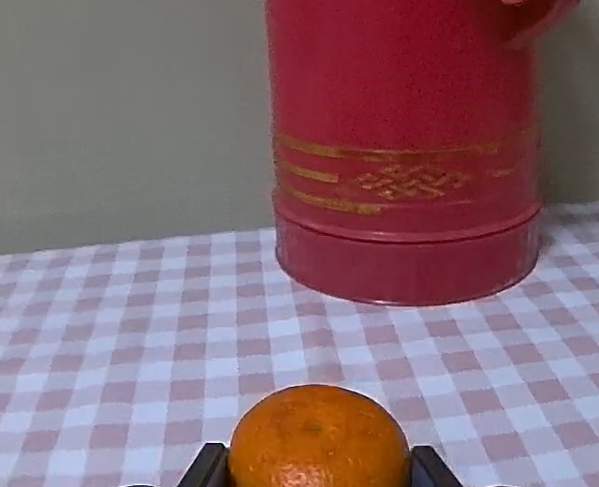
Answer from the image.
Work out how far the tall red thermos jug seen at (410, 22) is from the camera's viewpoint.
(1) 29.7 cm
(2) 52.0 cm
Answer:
1
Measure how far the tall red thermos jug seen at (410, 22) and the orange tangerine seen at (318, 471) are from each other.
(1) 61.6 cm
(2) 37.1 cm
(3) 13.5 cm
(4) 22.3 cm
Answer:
4
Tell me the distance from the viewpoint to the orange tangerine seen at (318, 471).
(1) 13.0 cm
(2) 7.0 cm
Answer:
1
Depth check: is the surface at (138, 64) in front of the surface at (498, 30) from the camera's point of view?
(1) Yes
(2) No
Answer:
2
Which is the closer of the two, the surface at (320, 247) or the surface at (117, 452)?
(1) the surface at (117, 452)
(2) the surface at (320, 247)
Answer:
1
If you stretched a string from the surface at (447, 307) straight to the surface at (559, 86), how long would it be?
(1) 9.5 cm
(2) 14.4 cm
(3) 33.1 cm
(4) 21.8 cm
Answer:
4
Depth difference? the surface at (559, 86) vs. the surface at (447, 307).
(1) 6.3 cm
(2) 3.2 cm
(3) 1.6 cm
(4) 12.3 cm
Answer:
4
